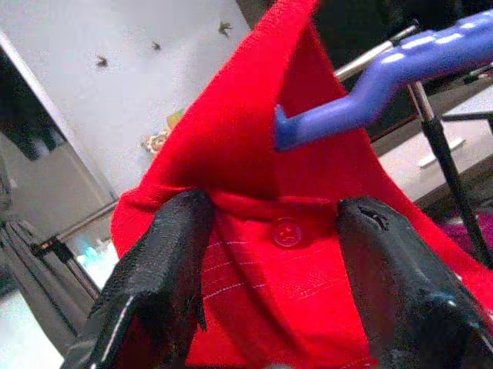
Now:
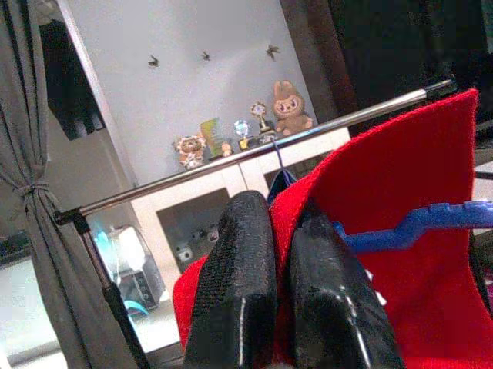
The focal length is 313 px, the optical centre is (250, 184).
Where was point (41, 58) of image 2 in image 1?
out of view
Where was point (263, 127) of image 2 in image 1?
hidden
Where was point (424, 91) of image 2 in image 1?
[389, 43]
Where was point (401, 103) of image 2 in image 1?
[366, 60]
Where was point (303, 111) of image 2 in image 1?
hidden
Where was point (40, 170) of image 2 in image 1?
[6, 200]
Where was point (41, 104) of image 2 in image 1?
out of view
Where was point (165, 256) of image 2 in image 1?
hidden
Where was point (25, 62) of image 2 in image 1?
out of view
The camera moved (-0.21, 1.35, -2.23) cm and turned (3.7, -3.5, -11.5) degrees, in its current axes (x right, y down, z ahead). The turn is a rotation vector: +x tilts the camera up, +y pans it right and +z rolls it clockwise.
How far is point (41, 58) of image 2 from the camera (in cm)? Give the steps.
Same point in image 1: out of view, so can't triangulate
Estimated depth ≈ 112.8 cm
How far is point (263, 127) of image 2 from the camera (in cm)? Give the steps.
Same point in image 1: hidden, so can't triangulate
Estimated depth ≈ 121.3 cm
